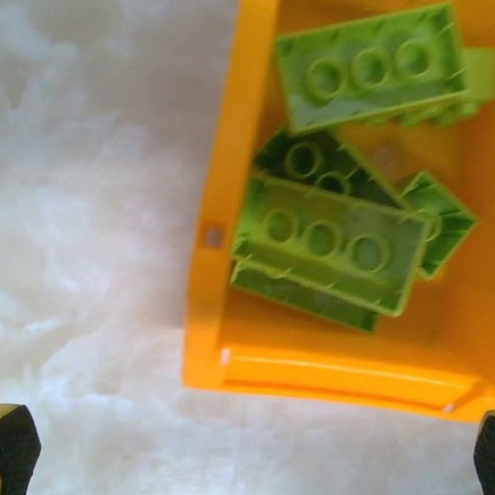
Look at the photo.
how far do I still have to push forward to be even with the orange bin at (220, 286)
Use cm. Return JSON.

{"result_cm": 4}

